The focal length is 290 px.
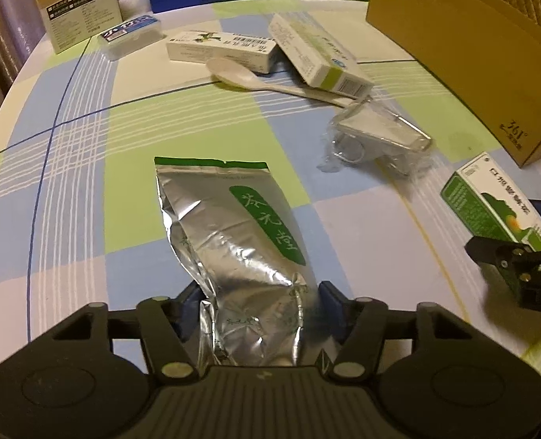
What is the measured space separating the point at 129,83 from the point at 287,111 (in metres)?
0.187

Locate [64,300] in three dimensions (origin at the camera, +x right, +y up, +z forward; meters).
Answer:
(-0.140, -0.056, 0.159)

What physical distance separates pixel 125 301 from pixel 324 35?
332 millimetres

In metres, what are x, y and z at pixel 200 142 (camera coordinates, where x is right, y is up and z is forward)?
(-0.058, 0.065, 0.236)

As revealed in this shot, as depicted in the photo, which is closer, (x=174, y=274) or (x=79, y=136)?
(x=174, y=274)

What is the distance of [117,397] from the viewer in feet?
0.152

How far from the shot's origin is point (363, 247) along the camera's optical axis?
18.9 cm

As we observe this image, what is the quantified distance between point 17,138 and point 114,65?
0.515ft

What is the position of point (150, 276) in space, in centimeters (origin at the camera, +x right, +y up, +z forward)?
(-7.6, -3.7, 17.4)

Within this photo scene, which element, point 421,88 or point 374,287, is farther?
point 421,88

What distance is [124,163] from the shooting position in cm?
22.3

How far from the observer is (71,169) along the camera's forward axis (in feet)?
0.719

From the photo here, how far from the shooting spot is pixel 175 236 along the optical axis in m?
0.144

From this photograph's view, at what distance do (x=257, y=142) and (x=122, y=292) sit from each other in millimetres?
155

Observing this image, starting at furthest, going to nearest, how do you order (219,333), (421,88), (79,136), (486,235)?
(421,88)
(79,136)
(486,235)
(219,333)

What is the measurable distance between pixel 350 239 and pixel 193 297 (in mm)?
113

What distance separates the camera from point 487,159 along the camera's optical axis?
191mm

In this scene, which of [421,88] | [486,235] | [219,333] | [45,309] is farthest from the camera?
[421,88]

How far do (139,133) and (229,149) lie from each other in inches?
3.56

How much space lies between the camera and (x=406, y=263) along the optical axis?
18.3 cm

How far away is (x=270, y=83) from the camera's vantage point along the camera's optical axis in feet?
0.934

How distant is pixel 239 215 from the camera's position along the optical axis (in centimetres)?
14.2
